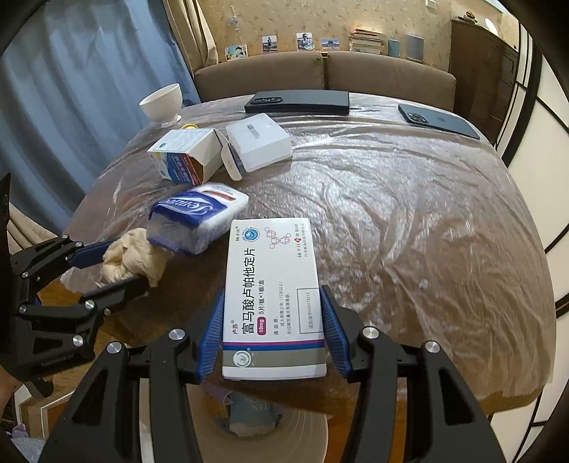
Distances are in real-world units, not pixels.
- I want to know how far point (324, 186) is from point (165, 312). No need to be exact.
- About 16 centimeters
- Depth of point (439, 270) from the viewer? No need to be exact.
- About 12 centimeters
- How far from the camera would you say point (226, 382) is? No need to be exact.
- About 11 centimeters
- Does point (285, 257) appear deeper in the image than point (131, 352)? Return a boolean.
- True
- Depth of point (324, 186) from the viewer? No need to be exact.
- About 18 centimeters
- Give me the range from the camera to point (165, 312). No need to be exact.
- About 14 centimeters
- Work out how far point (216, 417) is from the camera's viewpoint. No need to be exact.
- About 30 centimeters
